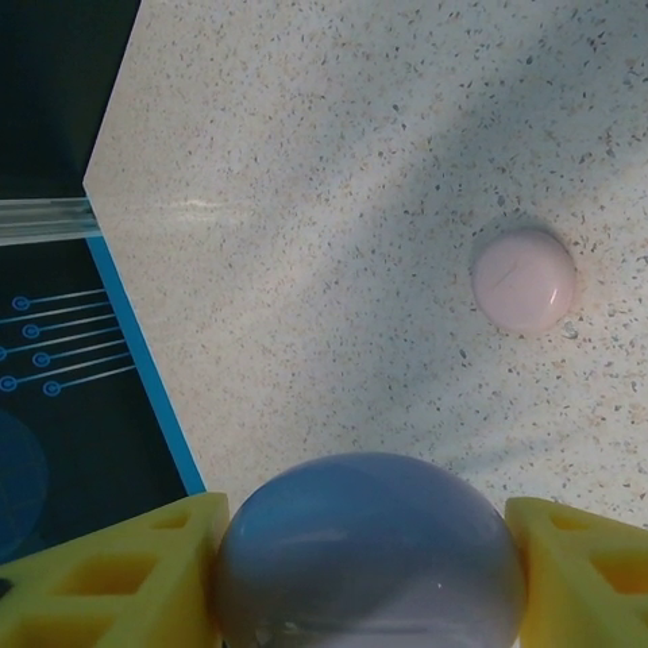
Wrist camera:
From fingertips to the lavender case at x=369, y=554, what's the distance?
2.0 cm
